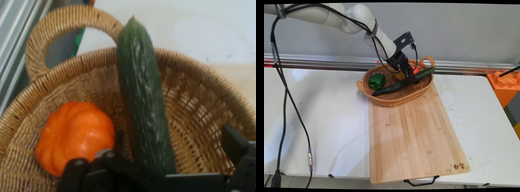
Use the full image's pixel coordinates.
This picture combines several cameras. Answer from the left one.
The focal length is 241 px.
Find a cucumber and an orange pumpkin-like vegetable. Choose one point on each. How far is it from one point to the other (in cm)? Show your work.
Cucumber: at (145, 115), depth ≈ 15.1 cm
Orange pumpkin-like vegetable: at (74, 136), depth ≈ 20.8 cm
Gap in the image plane ≈ 6.1 cm
Depth gap = 20.8 - 15.1 = 5.7 cm
Straight-line distance = √(gap in the image plane² + depth gap²) = √(6.1² + 5.7²) = 8.3 cm
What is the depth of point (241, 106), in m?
0.207
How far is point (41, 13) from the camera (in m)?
0.449
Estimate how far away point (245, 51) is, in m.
0.323
